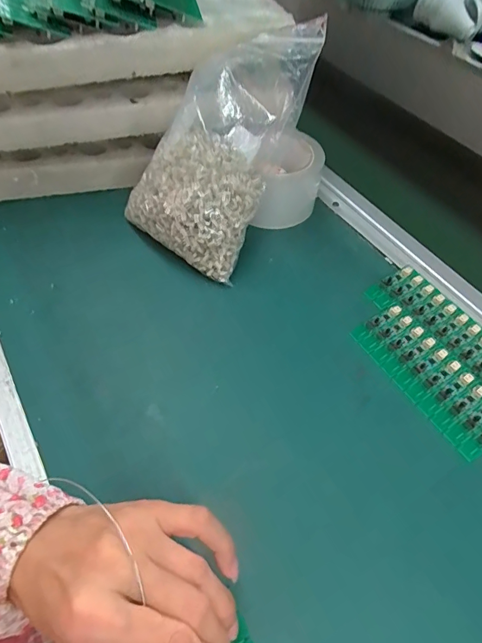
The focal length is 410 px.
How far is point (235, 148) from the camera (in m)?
0.341
